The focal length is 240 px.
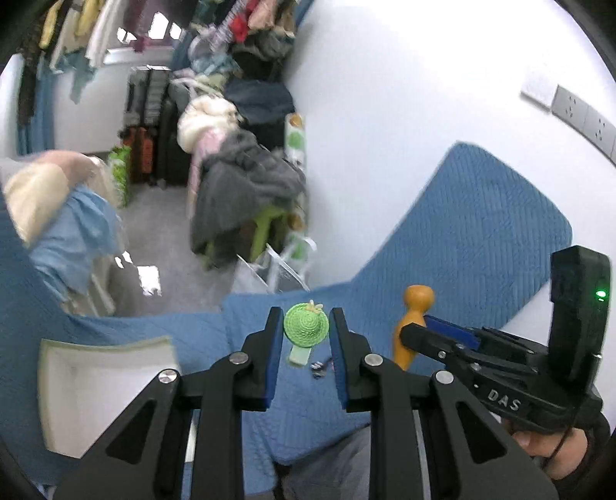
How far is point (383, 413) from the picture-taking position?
5.5 cm

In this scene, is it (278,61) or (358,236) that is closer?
(358,236)

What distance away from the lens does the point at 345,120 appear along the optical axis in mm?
785

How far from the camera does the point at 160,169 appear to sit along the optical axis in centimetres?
129.8

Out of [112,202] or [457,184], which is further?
[112,202]

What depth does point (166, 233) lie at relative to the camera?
112.6 cm

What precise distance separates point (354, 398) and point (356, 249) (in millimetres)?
737

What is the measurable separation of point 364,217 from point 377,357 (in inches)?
27.60

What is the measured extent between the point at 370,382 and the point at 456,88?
66.3 cm

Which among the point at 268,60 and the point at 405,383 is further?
the point at 268,60

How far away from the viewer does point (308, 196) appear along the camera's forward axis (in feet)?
3.409

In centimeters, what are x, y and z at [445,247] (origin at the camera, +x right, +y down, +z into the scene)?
(29.7, -1.3, 44.1)

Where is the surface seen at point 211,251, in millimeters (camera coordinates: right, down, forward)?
(-409, -9, 976)

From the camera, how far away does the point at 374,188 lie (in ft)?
2.286

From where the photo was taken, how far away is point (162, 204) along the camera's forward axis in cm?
128.3

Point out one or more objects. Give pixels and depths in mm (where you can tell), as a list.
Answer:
- green stool (260, 234): 857 mm
- green hat-shaped hair clip (305, 327): 116 mm
- open white box (104, 389)

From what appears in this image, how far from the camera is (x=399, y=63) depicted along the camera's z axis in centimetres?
52.5

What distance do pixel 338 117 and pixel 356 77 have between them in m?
0.190
